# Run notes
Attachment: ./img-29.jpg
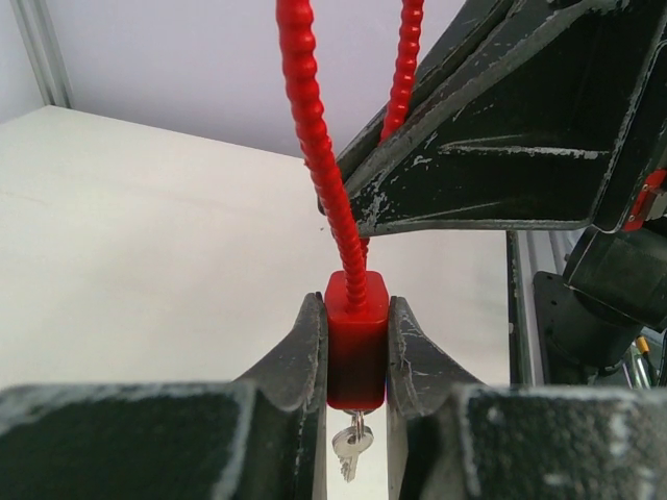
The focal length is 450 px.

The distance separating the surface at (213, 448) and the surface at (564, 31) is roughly 0.12 m.
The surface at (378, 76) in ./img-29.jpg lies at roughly 0.61 m from the camera.
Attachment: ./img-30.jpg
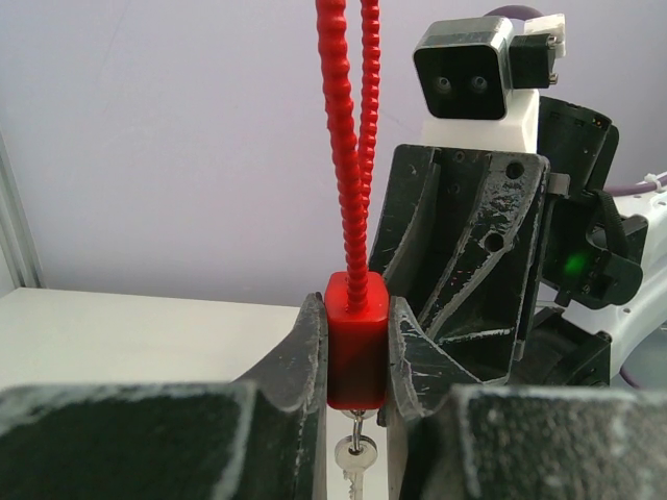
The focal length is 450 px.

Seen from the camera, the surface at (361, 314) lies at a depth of 0.12 m.
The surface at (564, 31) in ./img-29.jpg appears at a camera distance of 0.10 m.
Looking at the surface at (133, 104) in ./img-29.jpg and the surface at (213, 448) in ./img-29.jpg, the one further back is the surface at (133, 104) in ./img-29.jpg.
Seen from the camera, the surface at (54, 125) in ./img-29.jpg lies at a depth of 0.67 m.
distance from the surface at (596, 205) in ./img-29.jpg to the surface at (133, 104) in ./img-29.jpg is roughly 0.76 m
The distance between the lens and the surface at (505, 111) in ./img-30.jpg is 0.19 m.
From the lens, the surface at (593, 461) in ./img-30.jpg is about 0.03 m away.
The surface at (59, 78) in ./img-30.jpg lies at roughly 0.67 m from the camera.
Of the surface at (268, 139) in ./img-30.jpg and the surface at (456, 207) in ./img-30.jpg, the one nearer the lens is the surface at (456, 207) in ./img-30.jpg.
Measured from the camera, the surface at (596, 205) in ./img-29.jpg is 0.12 m away.
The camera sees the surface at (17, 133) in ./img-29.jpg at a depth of 0.65 m.
